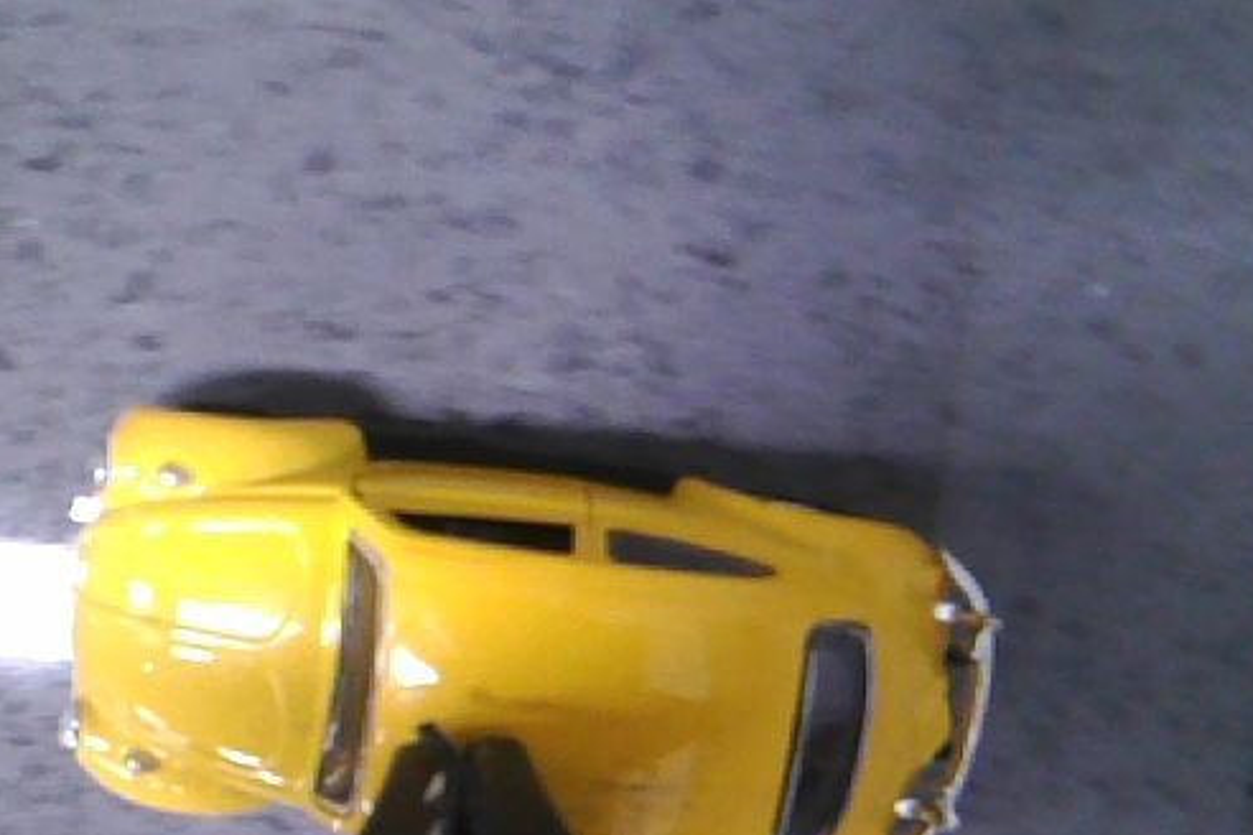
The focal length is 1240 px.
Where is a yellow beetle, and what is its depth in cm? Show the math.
Position in the image: (739, 680)
Edges: (78, 586), (980, 735)
Span in pixels = sqrt((980 - 78)^2 + (735 - 586)^2) = 914 px
Real span: about 10.3 cm
Distance from the camera = focal length * real span / span in pixels = 1240 * 10.3 / 914 = 14.0 cm
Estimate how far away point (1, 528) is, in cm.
16.5
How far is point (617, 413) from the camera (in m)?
0.16
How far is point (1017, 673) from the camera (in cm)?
16.5
